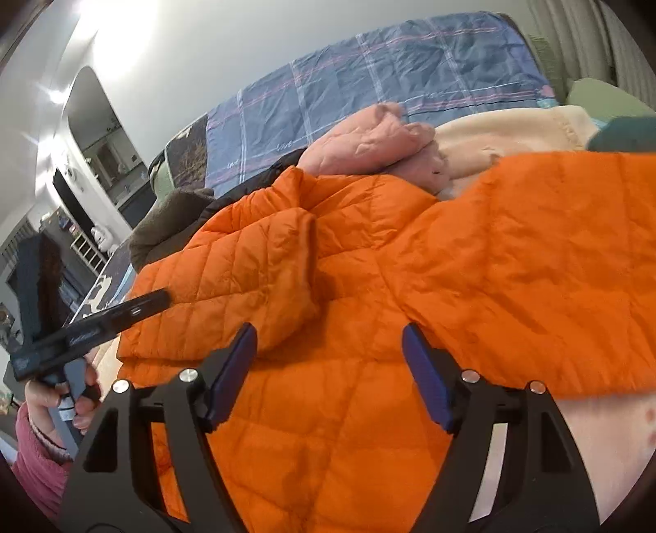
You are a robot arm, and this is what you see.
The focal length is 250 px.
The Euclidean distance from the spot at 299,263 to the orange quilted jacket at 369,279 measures 5.6 cm.
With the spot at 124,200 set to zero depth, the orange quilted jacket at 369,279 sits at -209.7 cm.
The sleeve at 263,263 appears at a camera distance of 19.8 cm.
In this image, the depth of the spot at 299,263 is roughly 18.7 cm.
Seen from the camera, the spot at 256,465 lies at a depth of 11.2 cm.
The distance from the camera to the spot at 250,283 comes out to 19.9 cm.
